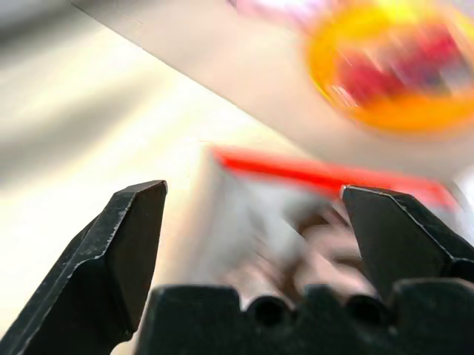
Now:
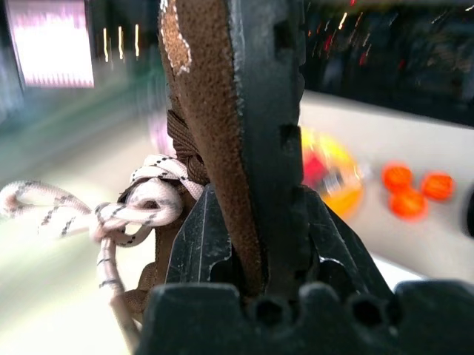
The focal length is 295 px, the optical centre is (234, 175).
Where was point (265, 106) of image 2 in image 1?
moved
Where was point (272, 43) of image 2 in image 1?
moved
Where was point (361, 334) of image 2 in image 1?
on the gripper
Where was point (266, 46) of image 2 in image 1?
moved
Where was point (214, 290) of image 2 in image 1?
on the gripper
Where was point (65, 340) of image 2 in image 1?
[96, 206]
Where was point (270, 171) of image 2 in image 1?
moved
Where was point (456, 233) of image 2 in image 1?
out of view
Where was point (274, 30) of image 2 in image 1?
moved
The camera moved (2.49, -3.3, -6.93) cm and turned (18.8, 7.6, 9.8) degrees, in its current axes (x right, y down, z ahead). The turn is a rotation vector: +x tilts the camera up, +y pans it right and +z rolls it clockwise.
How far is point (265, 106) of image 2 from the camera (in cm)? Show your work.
Same point in image 1: it moved, so can't triangulate
Depth ≈ 6.2 cm
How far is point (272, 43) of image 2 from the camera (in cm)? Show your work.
Same point in image 1: it moved, so can't triangulate
Depth ≈ 5.7 cm
